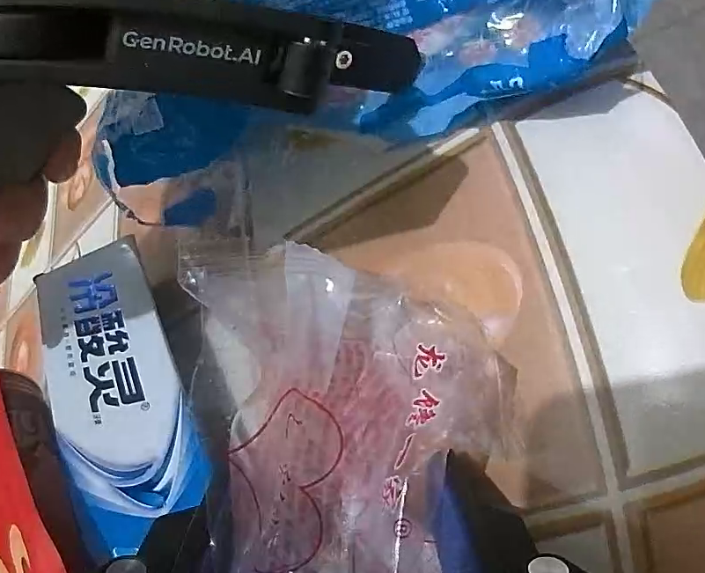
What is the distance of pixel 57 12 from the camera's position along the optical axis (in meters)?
0.09

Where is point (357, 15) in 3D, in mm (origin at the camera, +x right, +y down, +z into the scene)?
(2, -78, 140)

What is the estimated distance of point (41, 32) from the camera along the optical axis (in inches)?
3.46

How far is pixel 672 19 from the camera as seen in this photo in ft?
1.82

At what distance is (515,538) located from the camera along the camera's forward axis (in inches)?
3.31

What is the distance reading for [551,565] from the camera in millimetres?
74

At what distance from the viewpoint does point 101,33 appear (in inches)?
3.64

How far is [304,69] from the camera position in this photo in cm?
10.2

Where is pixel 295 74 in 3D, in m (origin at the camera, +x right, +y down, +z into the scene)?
(-0.011, -0.043, 0.102)

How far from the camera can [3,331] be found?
307 millimetres

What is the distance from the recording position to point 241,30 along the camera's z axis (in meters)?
0.10

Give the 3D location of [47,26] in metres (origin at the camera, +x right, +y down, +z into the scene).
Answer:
(-0.061, -0.055, 0.088)
